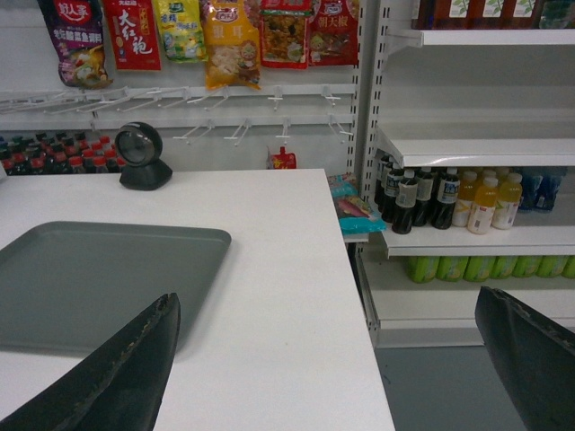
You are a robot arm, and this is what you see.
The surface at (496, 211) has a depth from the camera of 45 inches.
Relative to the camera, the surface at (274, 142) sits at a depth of 49 inches.
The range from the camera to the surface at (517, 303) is 4 inches.
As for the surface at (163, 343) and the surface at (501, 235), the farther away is the surface at (501, 235).
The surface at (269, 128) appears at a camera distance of 48 inches.
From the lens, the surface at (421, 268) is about 50 inches away.
